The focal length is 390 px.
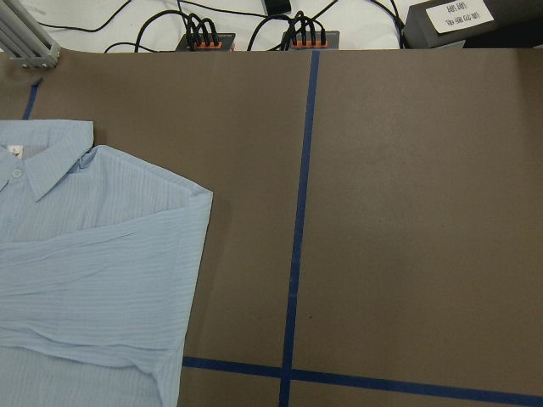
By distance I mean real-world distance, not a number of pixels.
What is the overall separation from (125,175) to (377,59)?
0.357 metres

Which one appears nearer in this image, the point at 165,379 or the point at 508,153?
the point at 165,379

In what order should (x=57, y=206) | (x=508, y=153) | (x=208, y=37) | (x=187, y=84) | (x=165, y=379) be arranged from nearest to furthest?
(x=165, y=379) → (x=508, y=153) → (x=57, y=206) → (x=187, y=84) → (x=208, y=37)

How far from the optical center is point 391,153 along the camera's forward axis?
18.25 inches

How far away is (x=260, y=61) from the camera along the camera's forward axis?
0.532m

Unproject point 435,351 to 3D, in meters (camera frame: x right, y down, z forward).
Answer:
(0.161, 0.148, 0.388)

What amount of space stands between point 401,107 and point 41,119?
48.7cm

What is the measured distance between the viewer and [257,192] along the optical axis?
1.543 ft

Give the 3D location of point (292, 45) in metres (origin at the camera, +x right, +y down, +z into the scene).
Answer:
(0.031, -0.246, 0.615)

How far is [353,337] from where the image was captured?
1.320ft

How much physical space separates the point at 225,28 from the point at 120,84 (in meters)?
0.240

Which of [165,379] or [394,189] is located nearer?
[165,379]

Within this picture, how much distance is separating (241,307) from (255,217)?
10.3 centimetres

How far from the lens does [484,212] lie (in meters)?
0.427

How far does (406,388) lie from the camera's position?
0.380 meters

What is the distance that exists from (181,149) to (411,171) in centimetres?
28.3

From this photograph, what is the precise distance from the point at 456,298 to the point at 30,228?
1.656 ft

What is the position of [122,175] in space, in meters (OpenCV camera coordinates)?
(-0.192, -0.035, 0.502)

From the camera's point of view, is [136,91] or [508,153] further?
[136,91]

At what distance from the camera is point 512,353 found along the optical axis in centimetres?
37.8

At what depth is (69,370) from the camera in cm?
42.5

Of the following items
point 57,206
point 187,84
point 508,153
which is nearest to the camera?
point 508,153

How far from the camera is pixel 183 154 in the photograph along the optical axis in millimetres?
501
